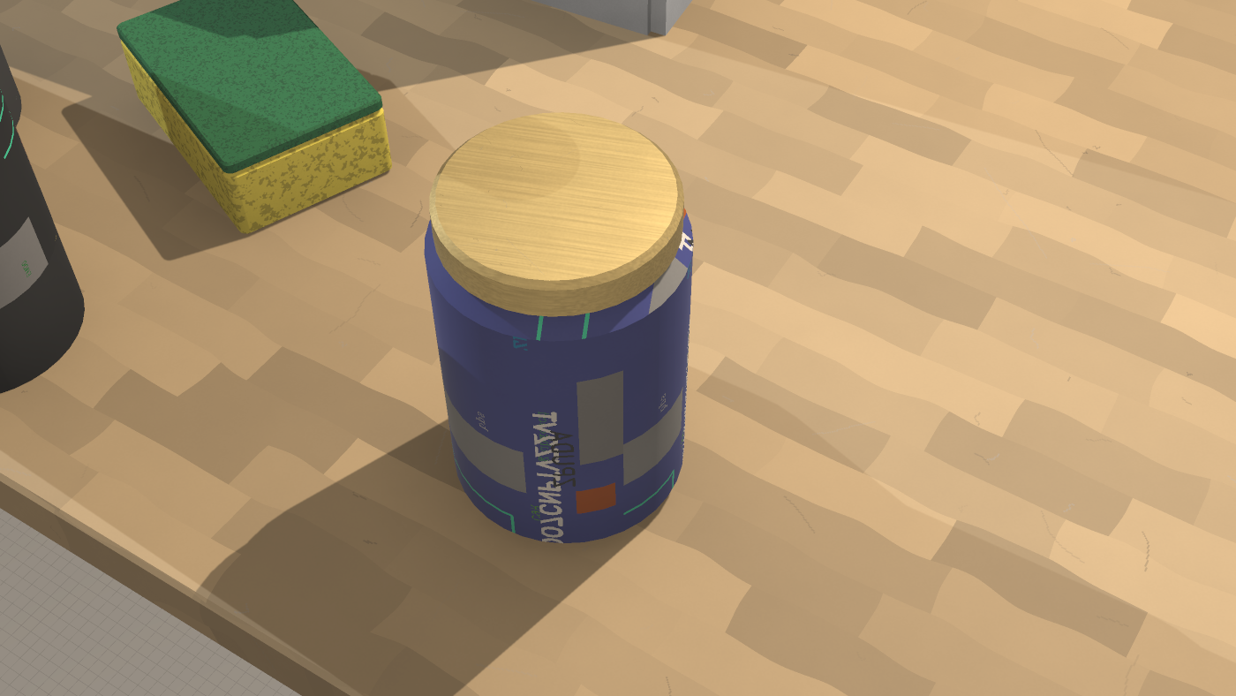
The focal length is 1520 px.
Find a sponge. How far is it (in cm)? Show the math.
Location: (257, 103)
Opposite edges: (168, 135), (343, 56)
Size in pixels = sqrt((343 - 168)**2 + (135 - 56)**2) = 192 px
Physical size ~ 8.3 cm
Depth = focal length * physical size / size in pixels = 1520 * 8.3 / 192 = 65.7 cm
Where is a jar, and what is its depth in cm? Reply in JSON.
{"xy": [562, 322], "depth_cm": 44.1}
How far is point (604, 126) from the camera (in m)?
0.472
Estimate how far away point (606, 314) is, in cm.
44.3
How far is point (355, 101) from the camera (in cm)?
62.0
